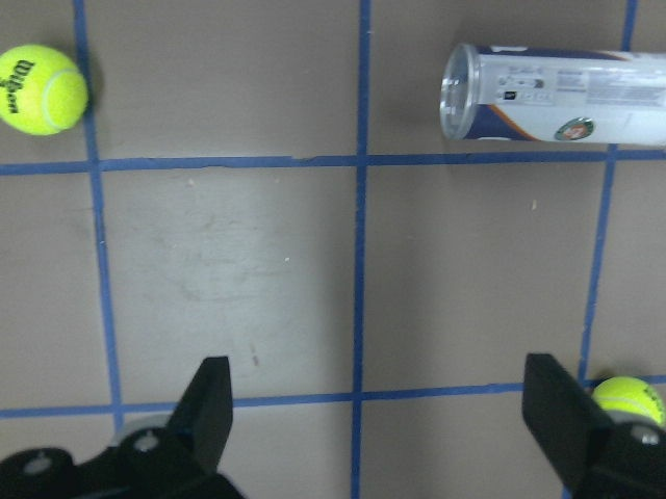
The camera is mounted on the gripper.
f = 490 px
Input: The surface at (426, 374) or the surface at (94, 25): which one is farther away from the camera?
Output: the surface at (426, 374)
